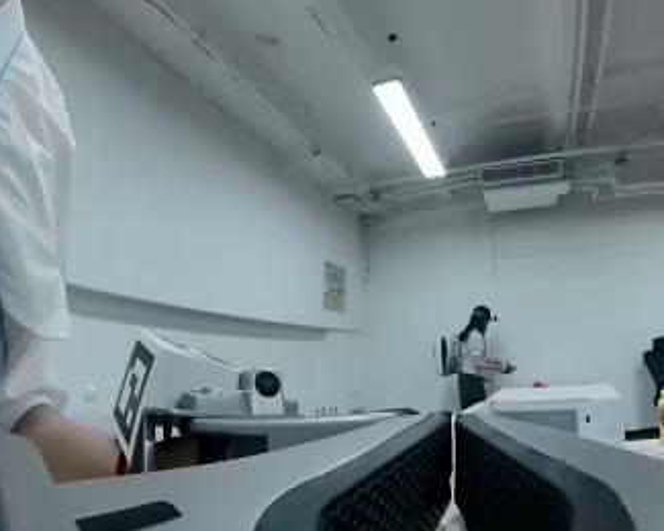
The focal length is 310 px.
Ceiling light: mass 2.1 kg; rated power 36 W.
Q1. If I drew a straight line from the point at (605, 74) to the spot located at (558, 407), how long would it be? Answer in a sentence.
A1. The straight-line distance between the point at (605, 74) and the spot located at (558, 407) is 290 cm.

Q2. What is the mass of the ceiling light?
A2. 2.1 kg

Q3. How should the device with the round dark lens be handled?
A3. It should be held by its body, without touching the lens.

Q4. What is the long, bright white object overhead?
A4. It is a ceiling light fixture.

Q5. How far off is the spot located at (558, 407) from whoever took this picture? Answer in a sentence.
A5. Looking through the camera, the spot located at (558, 407) is about 68 cm away.

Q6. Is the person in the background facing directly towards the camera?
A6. No, the person is not.

